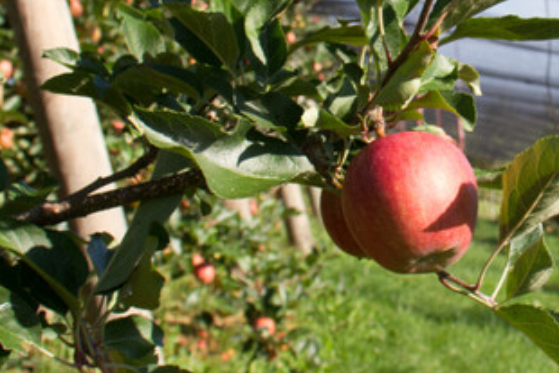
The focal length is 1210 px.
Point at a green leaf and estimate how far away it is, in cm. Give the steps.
Pixel: (224, 154)
Edges: (134, 121), (307, 172)
Size in the image = √((307 - 134)² + (172 - 121)²) = 180 px
Real size ≈ 9.5 cm
Distance from the camera = focal length × real size / size in the image = 1210 × 9.5 / 180 = 63.9 cm
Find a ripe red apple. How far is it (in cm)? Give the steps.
Pixel: (412, 200)
Edges: (401, 134), (422, 271)
Size in the image = √((422 - 401)² + (271 - 134)²) = 139 px
Real size ≈ 7.6 cm
Distance from the camera = focal length × real size / size in the image = 1210 × 7.6 / 139 = 66.2 cm
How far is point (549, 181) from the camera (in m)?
0.661
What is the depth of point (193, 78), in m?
0.729
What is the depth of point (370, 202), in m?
0.656
